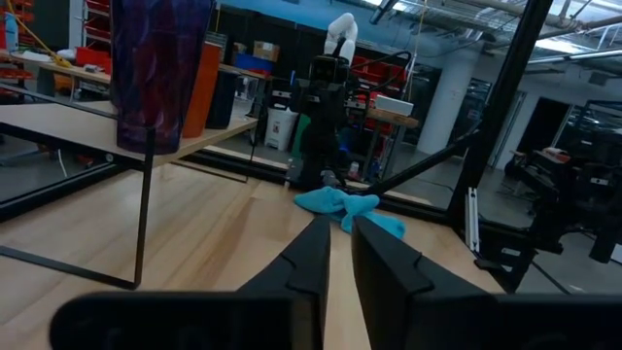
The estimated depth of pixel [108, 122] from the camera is 0.38 m.
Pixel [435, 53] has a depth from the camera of 4.78 m.
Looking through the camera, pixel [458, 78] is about 4.80 m away.
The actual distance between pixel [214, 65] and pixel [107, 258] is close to 0.26 m.
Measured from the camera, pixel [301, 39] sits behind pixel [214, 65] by 3.50 m.
